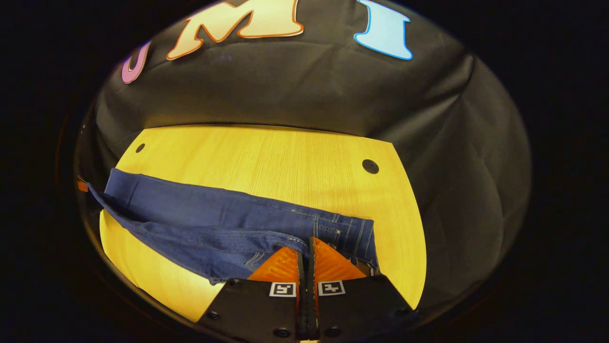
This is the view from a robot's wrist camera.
The depth of point (338,99) is 14 inches.
The depth of point (199,184) is 12 inches.
Seen from the camera, point (400,261) lies at a depth of 10 inches.
The distance from the camera to point (300,124) is 17 inches.
The image puts point (263,225) at a depth of 10 inches.
